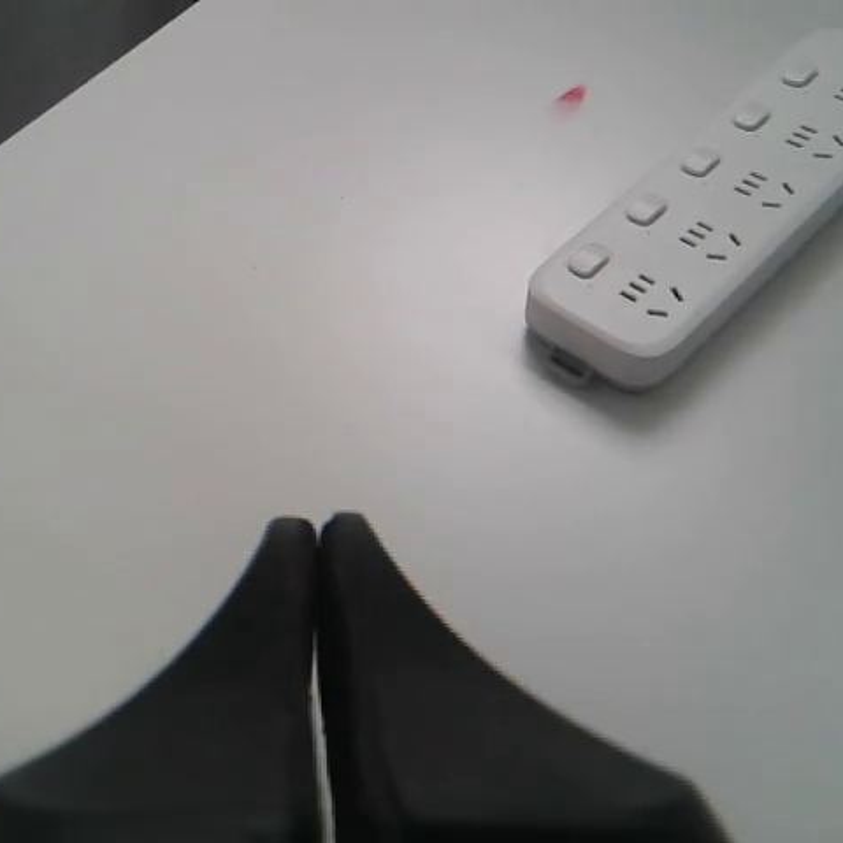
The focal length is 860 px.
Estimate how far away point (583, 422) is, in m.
0.374
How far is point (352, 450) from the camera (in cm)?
38.6
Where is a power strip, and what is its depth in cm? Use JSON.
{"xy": [631, 297], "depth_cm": 37.1}
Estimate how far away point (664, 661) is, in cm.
31.1
